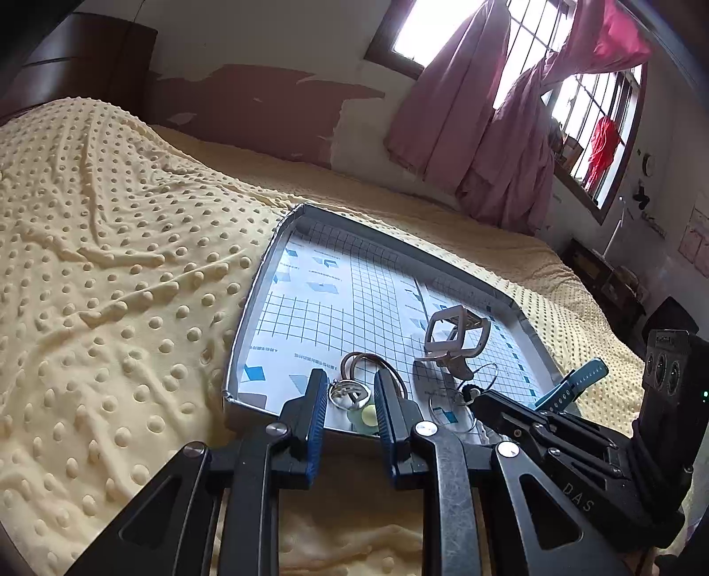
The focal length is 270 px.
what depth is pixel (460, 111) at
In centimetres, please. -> Approx. 76.7cm
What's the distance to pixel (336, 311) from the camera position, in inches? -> Approx. 8.5in
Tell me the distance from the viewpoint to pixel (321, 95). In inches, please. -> Approx. 30.3in
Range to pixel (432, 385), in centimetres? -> Approx. 20.4cm
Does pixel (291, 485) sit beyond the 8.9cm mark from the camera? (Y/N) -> N
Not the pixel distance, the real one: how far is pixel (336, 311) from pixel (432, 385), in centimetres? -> Approx. 9.7cm
